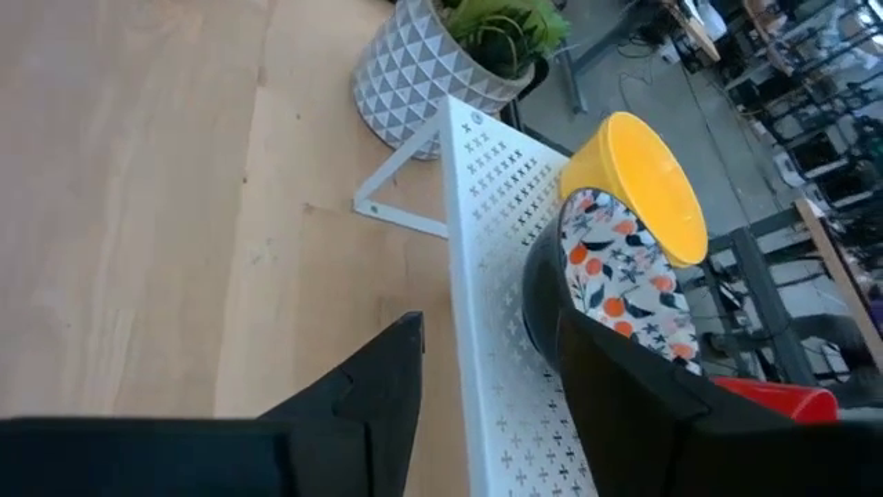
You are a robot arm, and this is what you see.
1. how much do we shift the wrist sideways to center the fingers on the white pot located at x=415, y=68
left: 3.5 cm
2. need to line the fingers up with the yellow mini bowl located at x=657, y=199, which way, left or right?
right
3. How far forward of the tool tip is the white pot located at x=415, y=68, along the tool axis?
about 30.0 cm
4. The patterned bowl located at x=599, y=271 closer than 30 cm to the fingertips? (yes/no)
yes
5. What is the depth gap between the gripper fingertips and the yellow mini bowl located at x=657, y=199, along the approach direction only?
about 25.2 cm
